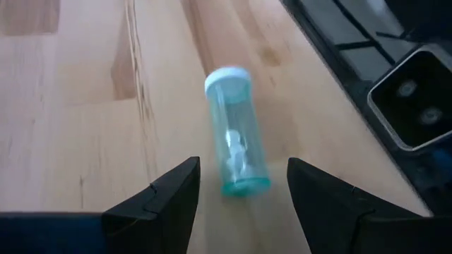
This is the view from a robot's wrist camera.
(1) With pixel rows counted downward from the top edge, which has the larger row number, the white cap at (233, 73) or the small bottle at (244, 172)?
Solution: The small bottle
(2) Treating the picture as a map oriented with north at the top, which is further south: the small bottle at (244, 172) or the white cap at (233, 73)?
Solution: The small bottle
